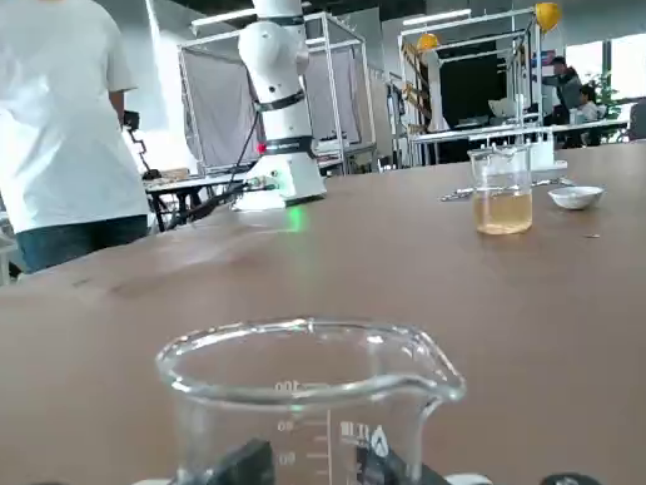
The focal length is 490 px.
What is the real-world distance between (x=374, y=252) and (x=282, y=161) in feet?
2.00

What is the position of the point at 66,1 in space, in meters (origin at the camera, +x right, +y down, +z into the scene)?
(-0.628, -0.591, 1.252)

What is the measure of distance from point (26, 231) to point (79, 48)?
47.6cm

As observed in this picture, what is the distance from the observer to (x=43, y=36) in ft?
3.94

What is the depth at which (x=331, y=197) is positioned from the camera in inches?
46.81

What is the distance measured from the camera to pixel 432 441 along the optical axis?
0.21 metres

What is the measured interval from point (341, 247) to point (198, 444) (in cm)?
54.5

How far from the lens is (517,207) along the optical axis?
0.56 metres

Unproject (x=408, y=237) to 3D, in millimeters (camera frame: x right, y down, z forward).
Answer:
(114, -6, 640)

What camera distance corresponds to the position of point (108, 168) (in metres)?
1.33

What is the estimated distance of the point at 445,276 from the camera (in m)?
0.45

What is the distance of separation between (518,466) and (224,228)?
80.0cm

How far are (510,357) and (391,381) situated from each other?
21.2 cm

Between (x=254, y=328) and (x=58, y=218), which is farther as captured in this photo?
(x=58, y=218)

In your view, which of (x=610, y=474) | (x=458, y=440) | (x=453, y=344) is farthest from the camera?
(x=453, y=344)

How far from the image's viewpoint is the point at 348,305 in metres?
0.41

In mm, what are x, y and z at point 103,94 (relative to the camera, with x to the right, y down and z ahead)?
(-577, -388, 1324)

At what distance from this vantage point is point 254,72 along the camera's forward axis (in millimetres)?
1085

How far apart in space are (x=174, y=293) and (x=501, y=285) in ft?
1.09

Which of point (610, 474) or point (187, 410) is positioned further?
point (610, 474)

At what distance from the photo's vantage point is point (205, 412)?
0.09m

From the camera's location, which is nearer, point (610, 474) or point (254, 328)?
point (254, 328)

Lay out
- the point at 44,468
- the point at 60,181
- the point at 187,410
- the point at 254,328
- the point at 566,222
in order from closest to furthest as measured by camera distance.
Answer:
1. the point at 187,410
2. the point at 254,328
3. the point at 44,468
4. the point at 566,222
5. the point at 60,181
